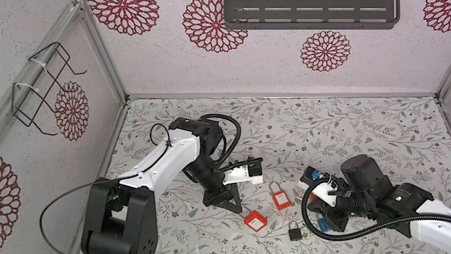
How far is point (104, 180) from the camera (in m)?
0.50
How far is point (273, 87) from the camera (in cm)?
126.1
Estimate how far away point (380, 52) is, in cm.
114.9
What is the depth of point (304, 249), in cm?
89.0
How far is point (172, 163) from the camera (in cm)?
57.7
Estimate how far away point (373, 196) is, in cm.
61.1
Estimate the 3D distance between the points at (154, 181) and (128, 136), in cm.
67.0
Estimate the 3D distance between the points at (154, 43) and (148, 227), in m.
0.76
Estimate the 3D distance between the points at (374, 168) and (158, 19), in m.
0.79
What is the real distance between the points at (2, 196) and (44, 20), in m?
0.43
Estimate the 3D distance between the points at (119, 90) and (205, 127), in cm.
70.8
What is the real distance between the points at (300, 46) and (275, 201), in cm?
51.7
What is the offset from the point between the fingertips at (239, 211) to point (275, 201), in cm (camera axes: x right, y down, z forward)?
9.0, 0.5, 13.6
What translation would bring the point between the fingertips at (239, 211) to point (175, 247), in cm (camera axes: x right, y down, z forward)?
-17.4, 11.1, 6.5
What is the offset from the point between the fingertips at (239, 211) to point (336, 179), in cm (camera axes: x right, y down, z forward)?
21.6, -9.3, -10.2
